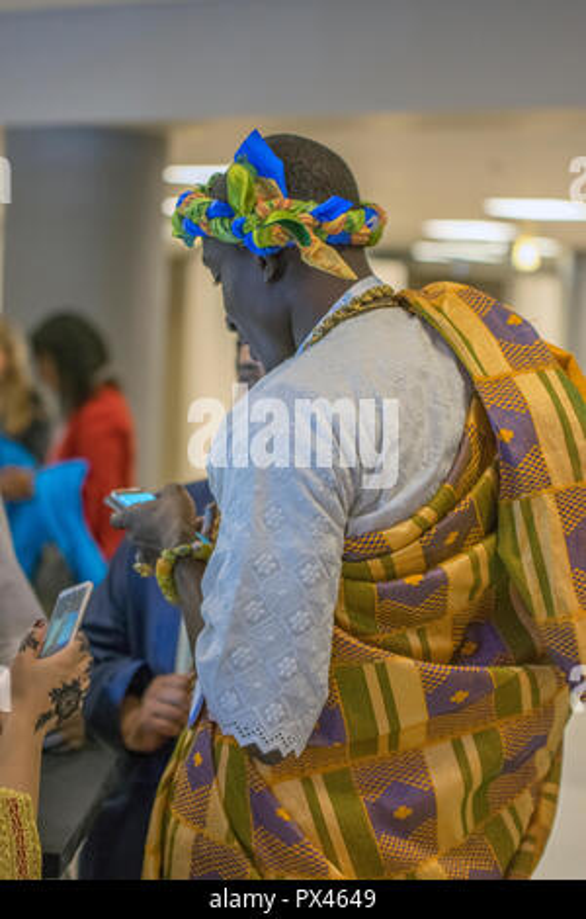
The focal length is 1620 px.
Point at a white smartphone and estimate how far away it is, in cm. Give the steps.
Position in the image: (67, 618)
Edge pixels: (45, 656), (86, 581)
Span in pixels = sqrt((86 - 45)**2 + (656 - 581)**2) = 85 px
True span ~ 11.3 cm
Distance from the camera = focal length * true span / span in pixels = 1620 * 11.3 / 85 = 215.4 cm
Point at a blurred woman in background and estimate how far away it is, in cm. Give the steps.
Position in the image: (88, 413)
Edge pixels: (63, 313), (112, 554)
Span in pixels = sqrt((112 - 63)**2 + (554 - 313)**2) = 246 px
True span ~ 69.0 cm
Distance from the camera = focal length * true span / span in pixels = 1620 * 69.0 / 246 = 454.4 cm
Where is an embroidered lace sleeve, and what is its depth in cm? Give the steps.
Position in the image: (270, 601)
Edge pixels: (258, 745), (282, 429)
Span in pixels = sqrt((282 - 258)**2 + (745 - 429)**2) = 317 px
True span ~ 39.1 cm
Distance from the camera = focal length * true span / span in pixels = 1620 * 39.1 / 317 = 199.8 cm
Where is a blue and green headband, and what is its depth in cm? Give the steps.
Position in the image: (276, 214)
Edge pixels: (182, 194), (379, 237)
Span in pixels = sqrt((379 - 182)**2 + (237 - 194)**2) = 202 px
True span ~ 26.5 cm
Distance from the camera = focal length * true span / span in pixels = 1620 * 26.5 / 202 = 212.5 cm
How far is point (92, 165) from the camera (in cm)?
571.6
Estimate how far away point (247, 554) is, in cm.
198.2
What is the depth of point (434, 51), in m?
4.879
